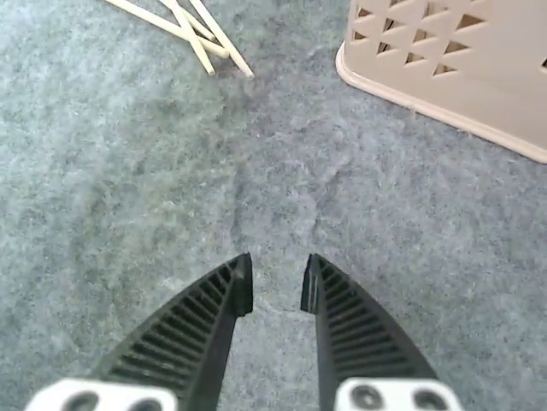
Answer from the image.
How far away from the viewer does pixel column 295, row 360 sit? (Unit: centimetres)
18.6
How far away from the viewer does pixel column 264, row 210 sit? (Unit: centimetres)
21.3
How far away from the viewer does pixel column 118, row 256 sit? (Unit: centimetres)
20.8
How far away from the viewer does pixel column 438, row 361 sit? (Unit: centimetres)
18.5
